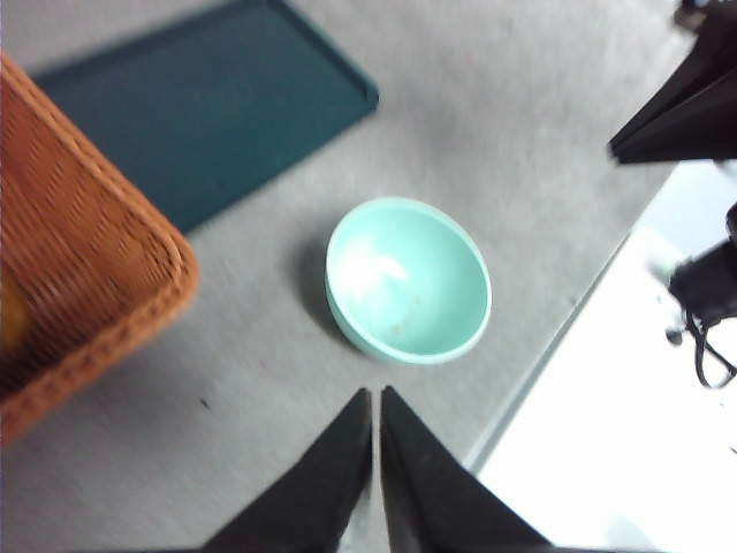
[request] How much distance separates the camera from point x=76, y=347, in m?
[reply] 0.307 meters.
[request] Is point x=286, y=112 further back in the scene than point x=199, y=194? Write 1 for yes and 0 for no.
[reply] 1
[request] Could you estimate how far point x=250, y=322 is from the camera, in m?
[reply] 0.360 meters.
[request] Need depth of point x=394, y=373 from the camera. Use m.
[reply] 0.381 meters.
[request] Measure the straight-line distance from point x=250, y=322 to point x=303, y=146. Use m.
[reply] 0.163 meters.
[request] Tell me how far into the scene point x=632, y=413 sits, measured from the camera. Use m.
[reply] 0.433 meters.
